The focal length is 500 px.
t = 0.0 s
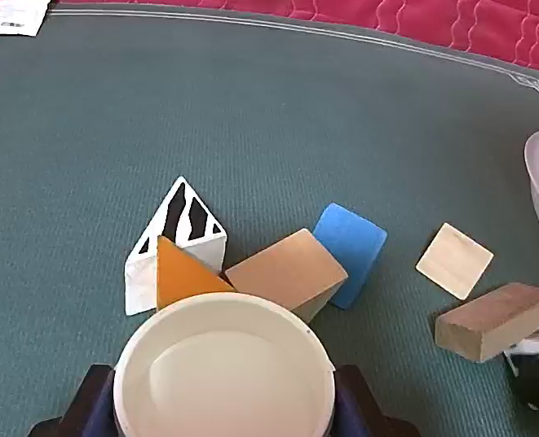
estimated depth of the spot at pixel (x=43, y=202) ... 0.23 m
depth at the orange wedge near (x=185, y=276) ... 0.16 m
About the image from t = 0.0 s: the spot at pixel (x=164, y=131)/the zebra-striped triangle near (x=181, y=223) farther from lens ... The spot at pixel (x=164, y=131)
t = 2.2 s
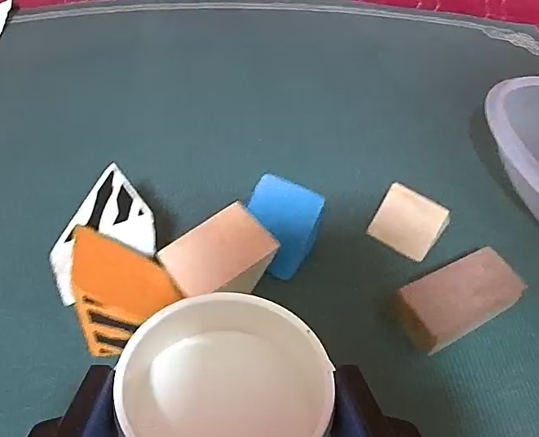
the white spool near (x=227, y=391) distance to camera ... 0.11 m
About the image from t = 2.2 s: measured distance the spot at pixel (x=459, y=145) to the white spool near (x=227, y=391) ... 0.26 m
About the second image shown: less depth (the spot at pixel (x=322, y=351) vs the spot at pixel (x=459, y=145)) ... The spot at pixel (x=322, y=351)
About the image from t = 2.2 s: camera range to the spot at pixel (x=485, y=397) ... 0.17 m
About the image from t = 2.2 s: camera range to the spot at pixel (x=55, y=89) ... 0.32 m
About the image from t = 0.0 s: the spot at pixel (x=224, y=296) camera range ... 0.12 m
